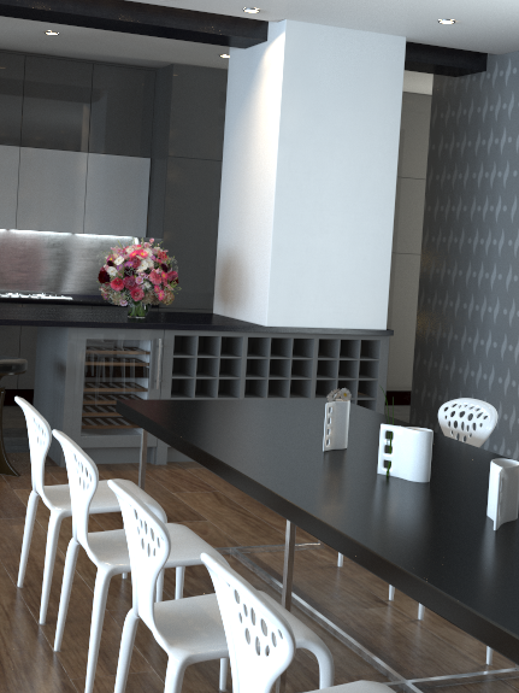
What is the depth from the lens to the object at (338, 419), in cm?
415.3
